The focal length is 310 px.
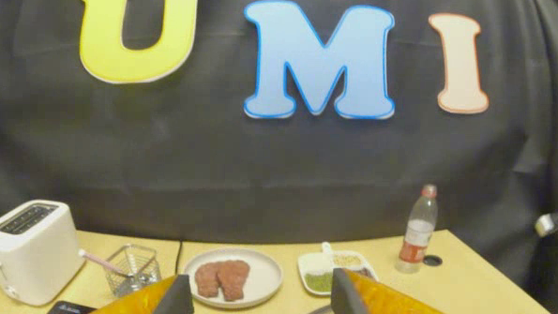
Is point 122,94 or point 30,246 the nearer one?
point 30,246

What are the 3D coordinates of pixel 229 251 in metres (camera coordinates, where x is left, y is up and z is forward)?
(0.115, -0.258, 0.677)

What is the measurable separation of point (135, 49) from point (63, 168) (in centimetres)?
41.0

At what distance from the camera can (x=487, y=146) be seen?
2.500ft

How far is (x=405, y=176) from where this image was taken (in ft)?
2.510

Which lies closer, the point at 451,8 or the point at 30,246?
the point at 30,246

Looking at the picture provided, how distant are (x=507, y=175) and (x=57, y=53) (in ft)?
4.640

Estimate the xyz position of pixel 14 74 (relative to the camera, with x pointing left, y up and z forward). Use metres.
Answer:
(0.722, 0.253, 0.554)

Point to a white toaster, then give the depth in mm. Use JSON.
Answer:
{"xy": [25, 263], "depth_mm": 368}

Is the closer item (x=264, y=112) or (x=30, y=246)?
(x=30, y=246)

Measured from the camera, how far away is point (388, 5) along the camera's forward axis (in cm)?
65.4

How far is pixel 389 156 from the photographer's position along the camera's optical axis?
0.747 metres

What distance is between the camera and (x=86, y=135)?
0.642m

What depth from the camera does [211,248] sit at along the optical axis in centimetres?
73.5

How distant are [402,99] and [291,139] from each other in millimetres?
312

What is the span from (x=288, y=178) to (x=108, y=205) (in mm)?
494

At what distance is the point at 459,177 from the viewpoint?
2.550 ft

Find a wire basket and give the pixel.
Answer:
(133, 268)

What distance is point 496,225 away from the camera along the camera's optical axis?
2.785ft
